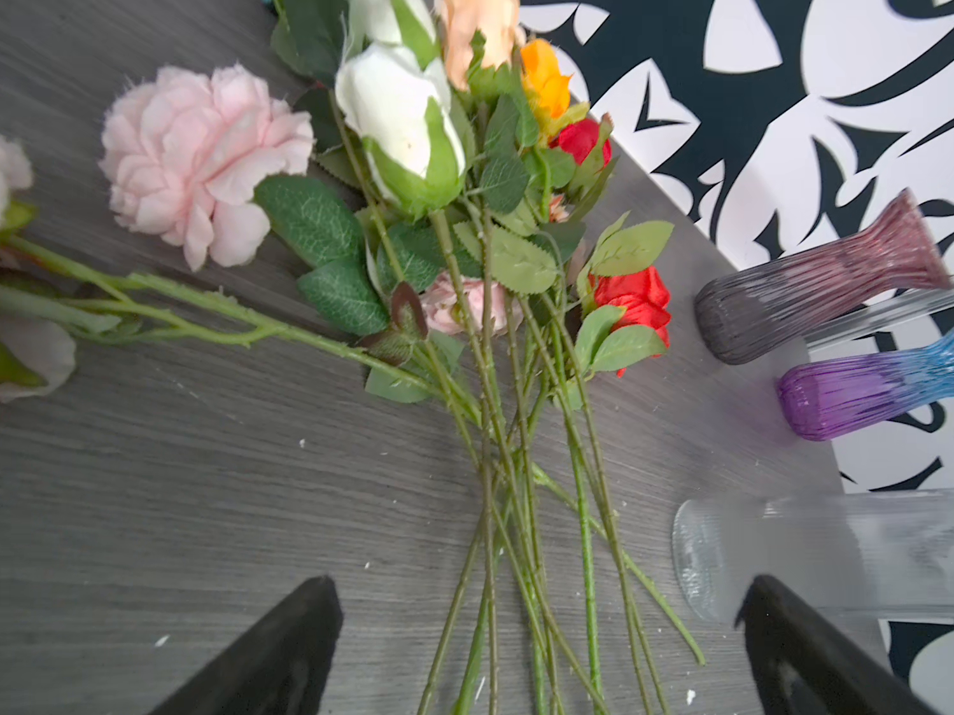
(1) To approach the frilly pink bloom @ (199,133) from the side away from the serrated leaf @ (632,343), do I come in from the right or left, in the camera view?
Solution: Left.
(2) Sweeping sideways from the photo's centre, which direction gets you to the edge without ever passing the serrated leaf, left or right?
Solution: Left.
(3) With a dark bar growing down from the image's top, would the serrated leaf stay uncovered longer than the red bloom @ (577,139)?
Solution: Yes.
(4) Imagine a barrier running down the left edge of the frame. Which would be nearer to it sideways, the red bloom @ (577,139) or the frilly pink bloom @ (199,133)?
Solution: The frilly pink bloom.
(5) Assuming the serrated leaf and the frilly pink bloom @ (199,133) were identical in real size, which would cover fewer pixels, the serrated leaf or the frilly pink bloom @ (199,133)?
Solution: The serrated leaf.
